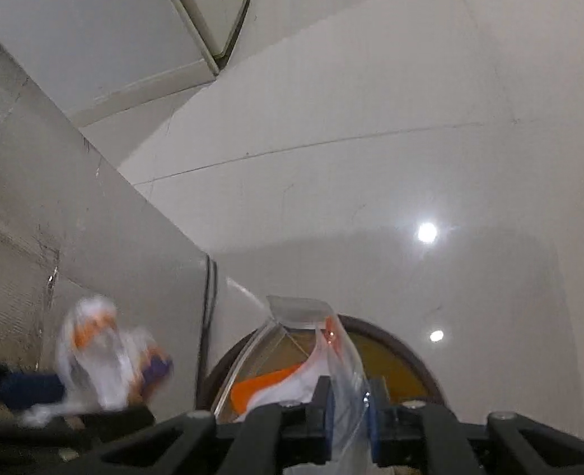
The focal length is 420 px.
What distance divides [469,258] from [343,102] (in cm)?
44.5

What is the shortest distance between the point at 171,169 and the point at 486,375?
79.0 cm

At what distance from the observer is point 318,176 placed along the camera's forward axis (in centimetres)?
80.0

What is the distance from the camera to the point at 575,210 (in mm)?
603

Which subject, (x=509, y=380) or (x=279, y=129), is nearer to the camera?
(x=509, y=380)

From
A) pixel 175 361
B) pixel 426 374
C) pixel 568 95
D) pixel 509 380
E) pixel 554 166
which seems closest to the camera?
pixel 426 374

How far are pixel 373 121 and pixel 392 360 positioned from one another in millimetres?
574

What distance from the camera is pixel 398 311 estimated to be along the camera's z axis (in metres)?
0.63

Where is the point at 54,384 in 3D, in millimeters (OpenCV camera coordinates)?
(-120, 67, 173)

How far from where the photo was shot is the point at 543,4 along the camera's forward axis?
873 mm

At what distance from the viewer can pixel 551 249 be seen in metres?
0.59

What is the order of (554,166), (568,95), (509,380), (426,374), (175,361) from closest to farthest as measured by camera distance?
1. (426,374)
2. (509,380)
3. (175,361)
4. (554,166)
5. (568,95)

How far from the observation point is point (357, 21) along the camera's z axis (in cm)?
101.3

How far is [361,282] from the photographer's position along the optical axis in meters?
0.67

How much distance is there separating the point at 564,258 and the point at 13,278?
0.75 meters

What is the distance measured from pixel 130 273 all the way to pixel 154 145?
58.5 centimetres

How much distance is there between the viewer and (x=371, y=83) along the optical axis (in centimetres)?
87.8

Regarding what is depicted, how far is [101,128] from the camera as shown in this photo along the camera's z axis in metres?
1.17

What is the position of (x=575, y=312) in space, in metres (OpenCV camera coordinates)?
(0.437, 0.108, 0.531)

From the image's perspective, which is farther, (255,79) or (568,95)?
(255,79)

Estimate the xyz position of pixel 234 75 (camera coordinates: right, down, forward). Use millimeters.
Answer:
(-160, -427, 1046)

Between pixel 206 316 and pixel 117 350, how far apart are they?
0.55m

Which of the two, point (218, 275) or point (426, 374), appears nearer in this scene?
point (426, 374)
